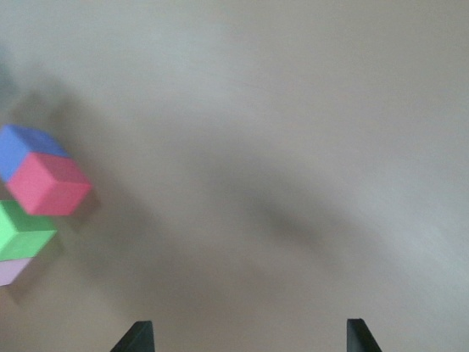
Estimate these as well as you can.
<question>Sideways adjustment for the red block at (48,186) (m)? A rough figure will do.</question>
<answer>Left: 0.27 metres</answer>
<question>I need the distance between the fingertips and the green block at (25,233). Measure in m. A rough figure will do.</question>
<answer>Approx. 0.42 metres</answer>
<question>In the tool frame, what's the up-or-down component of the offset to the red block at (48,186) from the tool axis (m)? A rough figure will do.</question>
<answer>Up: 0.05 metres</answer>
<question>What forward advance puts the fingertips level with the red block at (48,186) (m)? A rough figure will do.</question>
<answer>Approx. 0.26 metres</answer>
